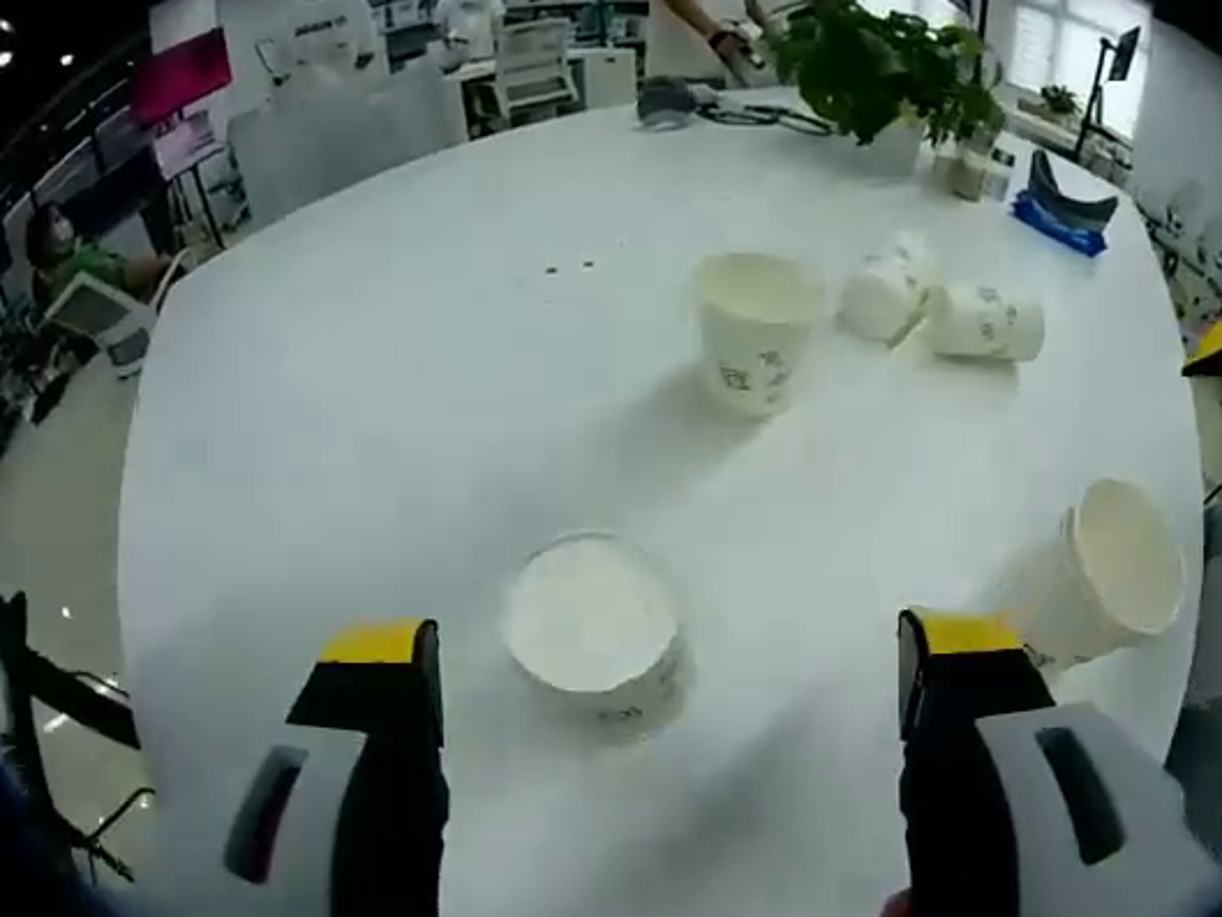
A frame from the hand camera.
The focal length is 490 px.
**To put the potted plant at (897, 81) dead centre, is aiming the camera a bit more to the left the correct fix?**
No.

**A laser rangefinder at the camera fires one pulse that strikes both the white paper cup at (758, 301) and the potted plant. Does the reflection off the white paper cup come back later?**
No.

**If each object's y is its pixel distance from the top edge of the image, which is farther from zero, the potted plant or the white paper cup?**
The white paper cup.

